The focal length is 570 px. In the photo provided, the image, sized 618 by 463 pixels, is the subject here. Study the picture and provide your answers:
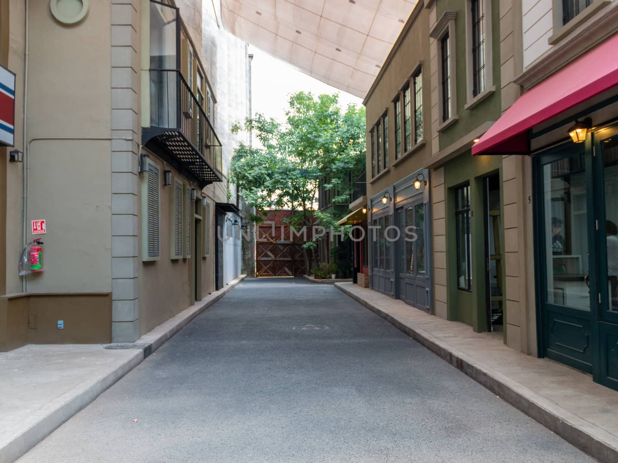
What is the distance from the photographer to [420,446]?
171 inches

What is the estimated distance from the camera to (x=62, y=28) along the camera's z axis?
29.2ft

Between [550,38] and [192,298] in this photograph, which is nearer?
[550,38]

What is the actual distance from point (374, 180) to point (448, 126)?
905 cm

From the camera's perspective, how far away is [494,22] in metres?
8.62

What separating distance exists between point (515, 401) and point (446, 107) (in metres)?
7.42

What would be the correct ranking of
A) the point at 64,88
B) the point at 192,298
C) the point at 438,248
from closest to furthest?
the point at 64,88 → the point at 438,248 → the point at 192,298

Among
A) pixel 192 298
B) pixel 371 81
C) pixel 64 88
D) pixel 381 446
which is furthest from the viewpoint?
pixel 371 81

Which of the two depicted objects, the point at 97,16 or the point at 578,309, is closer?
the point at 578,309

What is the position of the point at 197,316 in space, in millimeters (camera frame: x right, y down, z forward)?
(-2686, 2067, 13697)

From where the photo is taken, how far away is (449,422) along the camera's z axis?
4986mm

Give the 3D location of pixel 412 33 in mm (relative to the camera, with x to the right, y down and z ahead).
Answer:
(2602, -4996, 14204)

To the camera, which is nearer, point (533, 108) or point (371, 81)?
point (533, 108)

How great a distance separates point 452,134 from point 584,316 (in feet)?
18.1

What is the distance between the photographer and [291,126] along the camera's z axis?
32.1 meters

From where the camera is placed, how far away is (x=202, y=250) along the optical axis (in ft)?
56.1

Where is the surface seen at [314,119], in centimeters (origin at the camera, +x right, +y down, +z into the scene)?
(30, -592, 2987)

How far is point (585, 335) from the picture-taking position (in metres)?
6.11

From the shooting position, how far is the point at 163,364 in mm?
7825

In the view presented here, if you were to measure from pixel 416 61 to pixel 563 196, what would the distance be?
8.00 meters

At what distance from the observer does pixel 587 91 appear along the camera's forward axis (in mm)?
4552

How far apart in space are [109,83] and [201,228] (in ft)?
27.2

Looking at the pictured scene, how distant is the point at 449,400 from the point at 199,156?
826 centimetres
